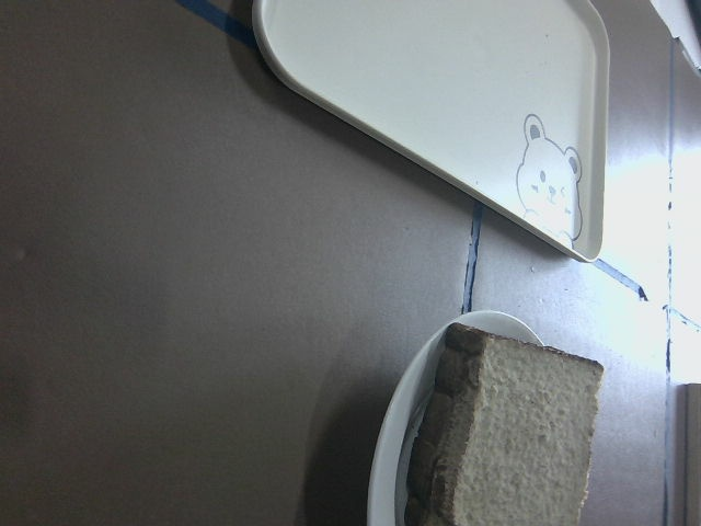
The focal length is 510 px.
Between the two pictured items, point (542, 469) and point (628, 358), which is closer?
point (542, 469)

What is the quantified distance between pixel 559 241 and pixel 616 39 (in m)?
0.317

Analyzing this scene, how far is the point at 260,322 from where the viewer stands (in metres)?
0.244

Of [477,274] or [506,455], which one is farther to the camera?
[477,274]

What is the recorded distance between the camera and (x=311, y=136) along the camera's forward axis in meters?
0.275

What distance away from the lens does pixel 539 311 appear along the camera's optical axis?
415mm

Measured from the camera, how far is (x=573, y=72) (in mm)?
493

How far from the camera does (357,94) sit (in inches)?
11.58

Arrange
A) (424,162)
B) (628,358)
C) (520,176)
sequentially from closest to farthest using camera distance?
(424,162) < (520,176) < (628,358)

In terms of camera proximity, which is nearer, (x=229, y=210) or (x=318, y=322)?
(x=229, y=210)

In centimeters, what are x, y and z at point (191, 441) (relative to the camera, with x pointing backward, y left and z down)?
(-21.7, 6.8, 7.5)

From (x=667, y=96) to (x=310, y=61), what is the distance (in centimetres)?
62.3

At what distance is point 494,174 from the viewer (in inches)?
15.17

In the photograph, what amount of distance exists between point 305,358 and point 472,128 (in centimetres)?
21.6

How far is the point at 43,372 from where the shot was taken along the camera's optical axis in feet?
0.603

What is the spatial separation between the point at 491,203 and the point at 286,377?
0.199 metres

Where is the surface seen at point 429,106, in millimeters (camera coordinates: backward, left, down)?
(-339, -52, -106)

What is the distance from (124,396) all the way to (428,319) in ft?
0.612

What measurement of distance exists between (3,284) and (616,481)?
1.719 ft

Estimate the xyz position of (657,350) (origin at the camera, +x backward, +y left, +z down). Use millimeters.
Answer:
(-582, -351, 96)

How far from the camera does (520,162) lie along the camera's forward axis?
41.3 centimetres

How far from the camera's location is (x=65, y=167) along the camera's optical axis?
0.195 meters

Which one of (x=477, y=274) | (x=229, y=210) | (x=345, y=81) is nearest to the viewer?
(x=229, y=210)
